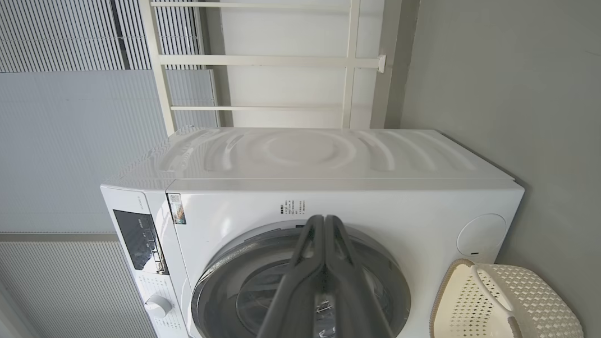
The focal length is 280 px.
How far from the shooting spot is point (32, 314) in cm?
183.4

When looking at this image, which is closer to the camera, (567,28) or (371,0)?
(567,28)

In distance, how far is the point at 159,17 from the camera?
44.06 inches

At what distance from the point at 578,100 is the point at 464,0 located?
462 millimetres

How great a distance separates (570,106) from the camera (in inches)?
15.99

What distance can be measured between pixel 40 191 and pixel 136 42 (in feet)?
3.16

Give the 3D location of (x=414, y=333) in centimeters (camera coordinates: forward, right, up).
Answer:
(63.8, 27.8, -40.2)

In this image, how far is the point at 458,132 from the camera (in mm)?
731

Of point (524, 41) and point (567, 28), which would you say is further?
point (524, 41)

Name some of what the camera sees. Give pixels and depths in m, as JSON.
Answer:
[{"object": "whole machine", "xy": [406, 200], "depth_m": 0.481}, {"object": "cream railing", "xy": [271, 61], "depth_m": 1.093}]

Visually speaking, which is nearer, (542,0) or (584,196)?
(584,196)

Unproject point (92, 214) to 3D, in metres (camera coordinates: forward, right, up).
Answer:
(1.516, -1.118, -0.248)

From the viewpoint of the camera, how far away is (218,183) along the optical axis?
0.50m

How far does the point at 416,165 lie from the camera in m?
0.56

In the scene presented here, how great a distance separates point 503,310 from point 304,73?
1.03m

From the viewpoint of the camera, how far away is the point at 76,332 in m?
1.90

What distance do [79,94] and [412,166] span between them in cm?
145.5

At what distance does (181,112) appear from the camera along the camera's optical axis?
1237 mm
